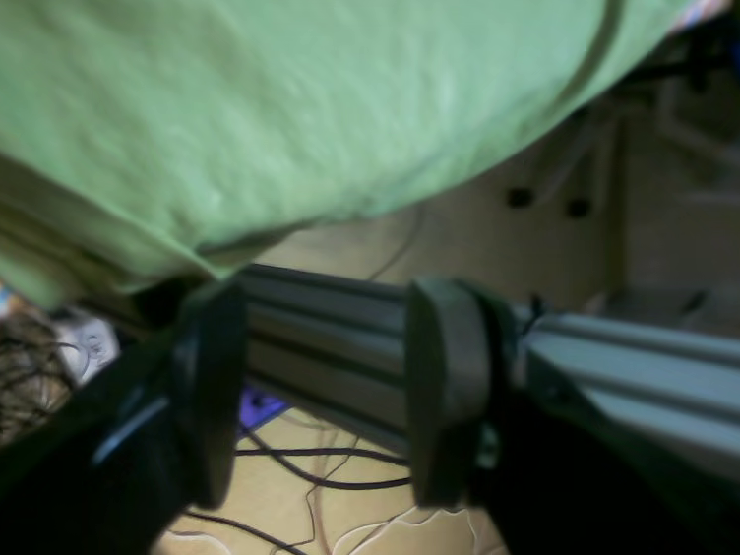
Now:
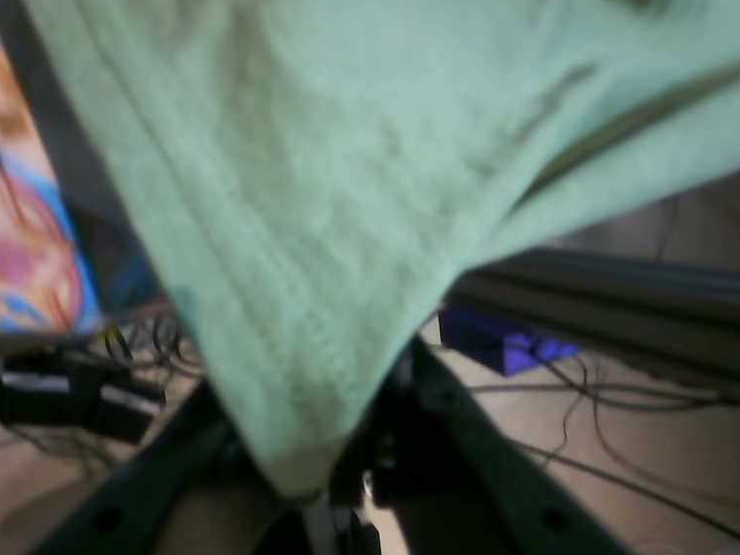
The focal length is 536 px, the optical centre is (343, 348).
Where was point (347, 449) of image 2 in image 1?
moved
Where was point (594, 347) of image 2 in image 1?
[309, 414]
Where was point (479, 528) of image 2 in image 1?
on the gripper
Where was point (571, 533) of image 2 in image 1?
on the gripper
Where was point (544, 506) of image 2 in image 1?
on the gripper
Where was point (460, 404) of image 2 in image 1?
on the gripper
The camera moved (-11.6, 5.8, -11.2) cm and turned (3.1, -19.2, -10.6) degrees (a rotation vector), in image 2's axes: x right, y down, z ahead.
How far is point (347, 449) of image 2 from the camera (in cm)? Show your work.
Match in image 1: it moved, so can't triangulate
Depth by eye ≈ 10.3 cm
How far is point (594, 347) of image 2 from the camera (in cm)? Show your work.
Match in image 1: (309, 414)
Lens distortion: small
Corrected for the turn = (309, 414) rotated by (-3.1, 19.2, 10.6) degrees = (477, 456)
Parallax in x = 477 - 594 = -117 px
Pixels from centre = 477 - 343 = 134 px
Depth = (focal length * move right - pixels from centre * move ahead) / parallax = (536 * (-11.6) - 134 * (-11.2)) / (-117) = (-6217.6 - (-1500.8)) / (-117) = -4716.8 / (-117) = 40.3 cm
